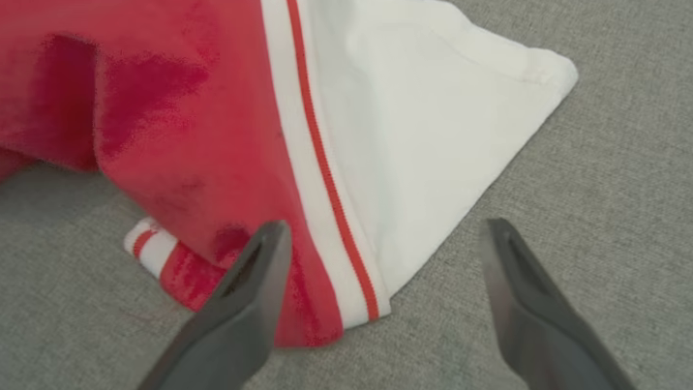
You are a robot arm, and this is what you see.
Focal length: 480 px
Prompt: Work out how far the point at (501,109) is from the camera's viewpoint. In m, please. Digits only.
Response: 0.182

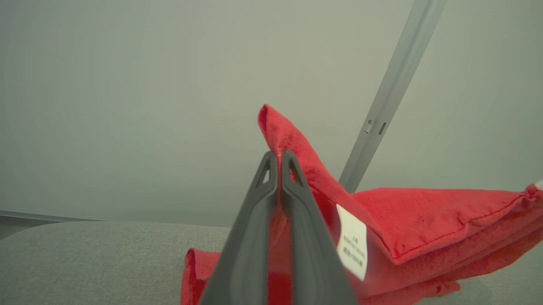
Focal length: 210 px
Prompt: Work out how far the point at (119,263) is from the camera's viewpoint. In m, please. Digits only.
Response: 0.234

